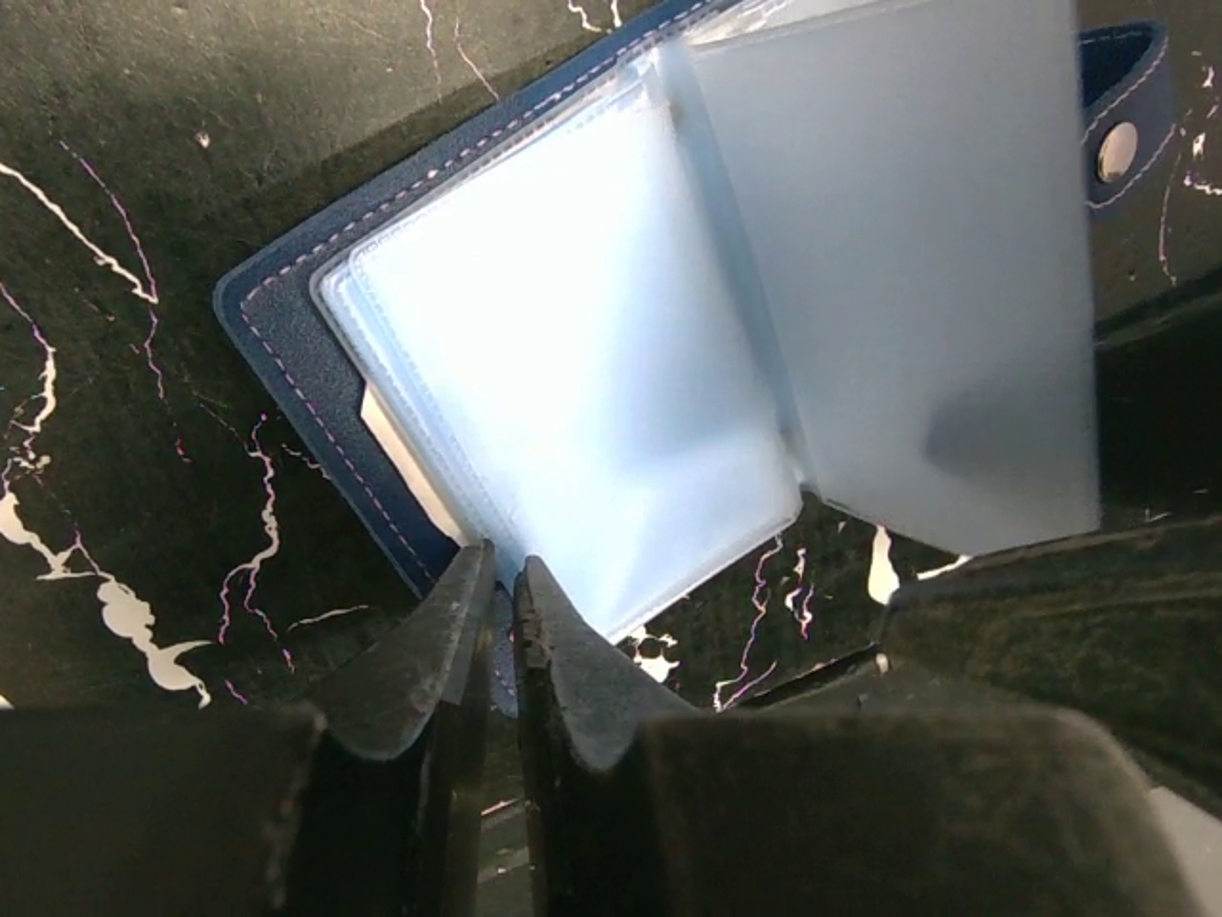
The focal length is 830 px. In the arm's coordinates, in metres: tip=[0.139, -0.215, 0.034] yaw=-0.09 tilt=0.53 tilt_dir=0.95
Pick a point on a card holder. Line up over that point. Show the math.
Card holder: at (703, 291)
Going straight down, the gripper lands at: (471, 513)
Gap right in the image ≈ 0.038 m
Gap up in the image ≈ 0.047 m
Image right, in the arm's axes = (cos(yaw), sin(yaw)) = (cos(-0.09), sin(-0.09)) = (0.996, -0.090)
Image up, in the arm's axes = (-sin(yaw), cos(yaw)) = (0.090, 0.996)
Move = gap right * image right + gap up * image up = 0.038 * (0.996, -0.090) + 0.047 * (0.090, 0.996) = (0.042, 0.043) m
Goal = tip + move = (0.139, -0.215) + (0.042, 0.043) = (0.181, -0.172) m
Distance to move = sqrt(0.042^2 + 0.043^2) = 0.060 m
Lined up to begin with (within 0.02 m)? 0.060 >= 0.02, so no
